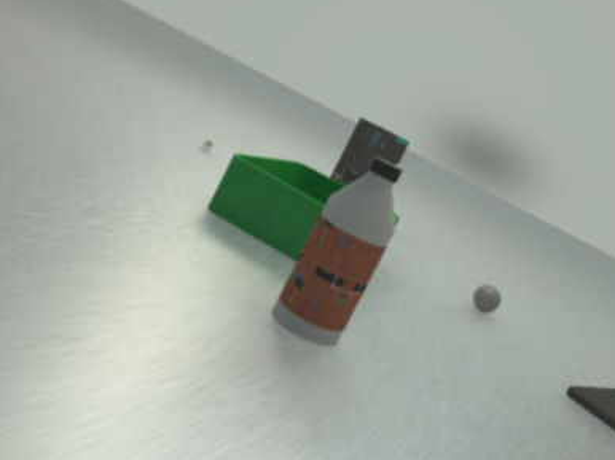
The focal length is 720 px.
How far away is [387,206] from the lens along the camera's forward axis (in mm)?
639

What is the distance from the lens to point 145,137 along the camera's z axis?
3.813ft

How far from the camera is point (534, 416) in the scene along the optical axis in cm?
74.0

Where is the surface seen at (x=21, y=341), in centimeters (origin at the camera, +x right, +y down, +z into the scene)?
(-16.0, 6.1, 44.5)

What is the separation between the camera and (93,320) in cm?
50.7

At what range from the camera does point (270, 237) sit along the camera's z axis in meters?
0.889

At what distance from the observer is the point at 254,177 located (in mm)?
893

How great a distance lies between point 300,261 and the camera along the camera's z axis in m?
0.657

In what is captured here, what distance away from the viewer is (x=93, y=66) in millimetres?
1647

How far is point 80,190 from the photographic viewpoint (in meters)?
0.757
